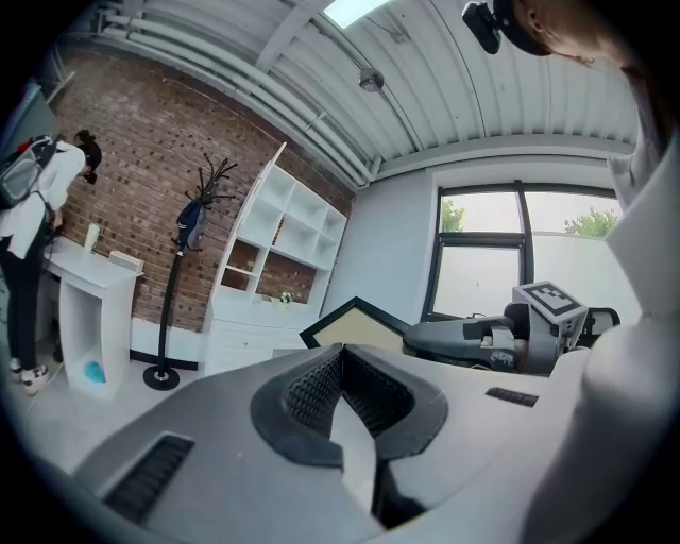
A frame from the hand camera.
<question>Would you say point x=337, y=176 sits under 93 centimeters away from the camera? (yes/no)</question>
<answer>No</answer>
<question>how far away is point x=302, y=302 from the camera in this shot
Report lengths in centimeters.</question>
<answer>Roughly 189.5 centimeters</answer>
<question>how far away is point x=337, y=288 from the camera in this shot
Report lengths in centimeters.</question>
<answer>Roughly 209.3 centimeters</answer>
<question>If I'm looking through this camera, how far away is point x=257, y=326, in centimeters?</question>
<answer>Roughly 88.3 centimeters</answer>
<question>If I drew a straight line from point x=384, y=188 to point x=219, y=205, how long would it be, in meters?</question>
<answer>Roughly 2.010 meters</answer>
